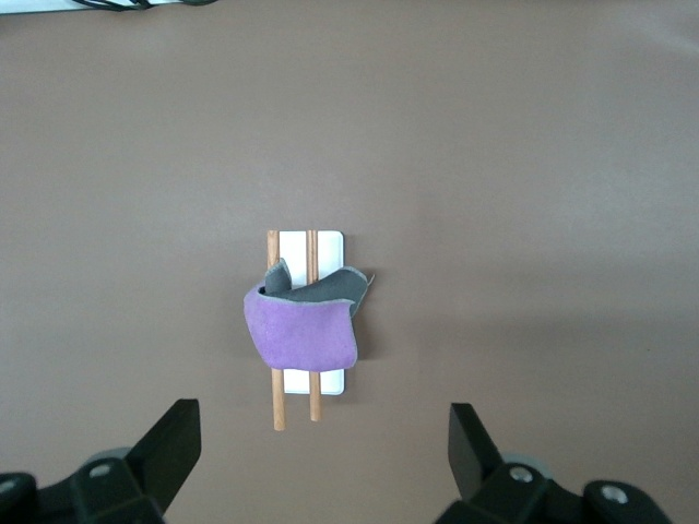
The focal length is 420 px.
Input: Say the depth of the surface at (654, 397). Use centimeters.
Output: The depth is 58.1 cm.
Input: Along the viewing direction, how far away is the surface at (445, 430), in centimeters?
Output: It's roughly 61.6 cm from the lens.
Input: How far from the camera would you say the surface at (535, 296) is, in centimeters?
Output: The surface at (535, 296) sits about 59.1 cm away.
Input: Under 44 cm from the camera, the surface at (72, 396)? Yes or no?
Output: no
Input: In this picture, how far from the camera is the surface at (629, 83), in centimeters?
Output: It's 56.1 cm away.
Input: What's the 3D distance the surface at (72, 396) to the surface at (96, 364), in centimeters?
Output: Estimated: 7.0 cm.
